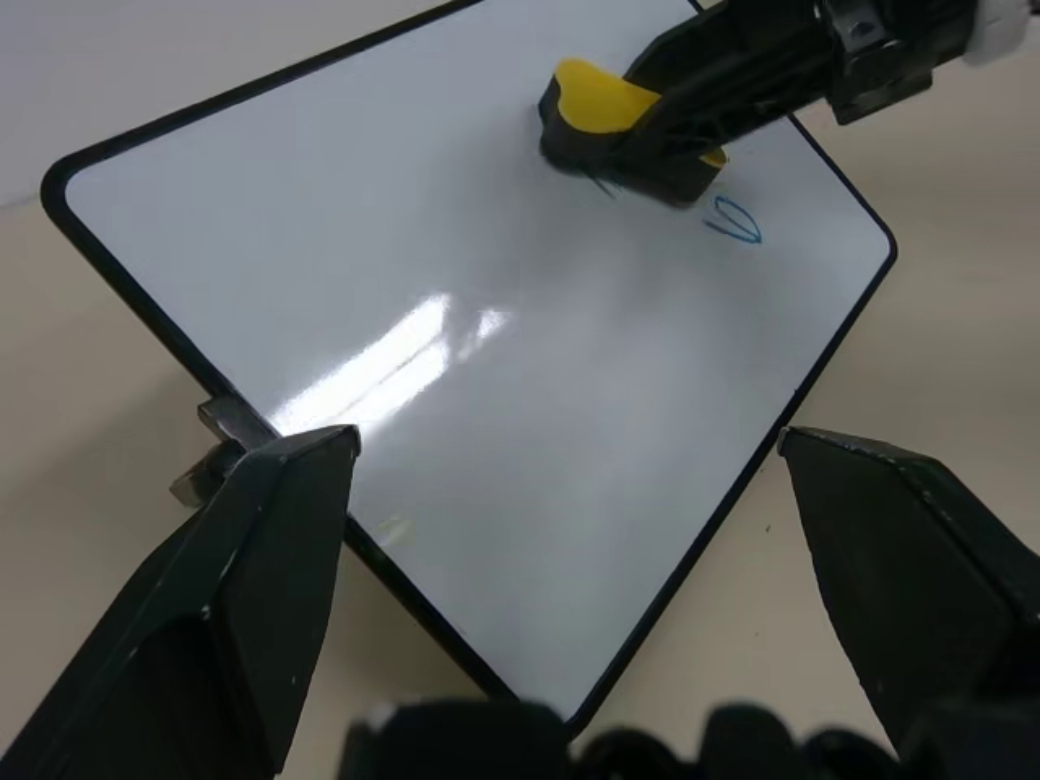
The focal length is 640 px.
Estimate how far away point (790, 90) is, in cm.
19.6
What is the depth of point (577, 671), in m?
0.168
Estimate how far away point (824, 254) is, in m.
0.270
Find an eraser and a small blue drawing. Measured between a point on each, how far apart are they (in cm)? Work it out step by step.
Eraser: pixel (593, 101), depth ≈ 20.9 cm
Small blue drawing: pixel (736, 223), depth ≈ 25.1 cm
Offset across the image ≈ 6.8 cm
Depth offset = 25.1 - 20.9 = 4.2 cm
Total distance = √(offset across the image² + depth offset²) = √(6.8² + 4.2²) = 8.0 cm
